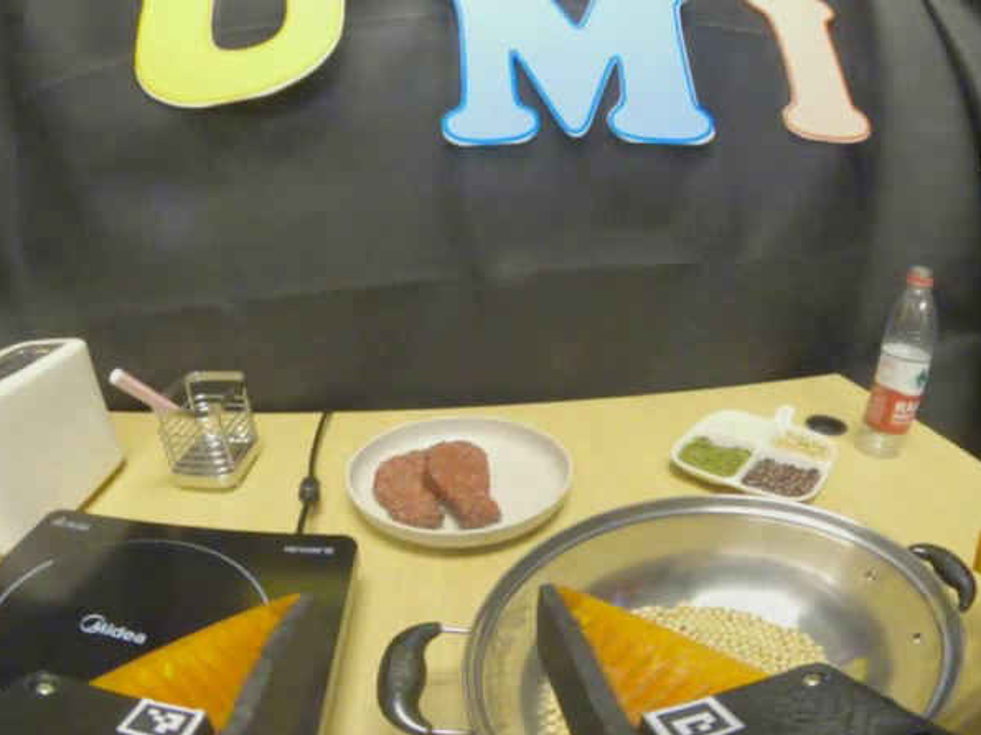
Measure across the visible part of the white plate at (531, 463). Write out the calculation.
Physical size: about 21.7 cm
Edges: (347, 482), (567, 482)
Apparent size = 567 - 347 = 220 px
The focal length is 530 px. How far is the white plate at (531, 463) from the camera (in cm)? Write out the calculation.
Distance from the camera = focal length * physical size / apparent size = 530 * 21.7 / 220 = 52.3 cm
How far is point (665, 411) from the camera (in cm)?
63.1
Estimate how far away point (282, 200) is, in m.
0.644
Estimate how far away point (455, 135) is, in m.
0.626
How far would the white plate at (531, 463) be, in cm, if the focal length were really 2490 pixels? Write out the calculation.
Distance from the camera = focal length * physical size / apparent size = 2490 * 21.7 / 220 = 245.6 cm
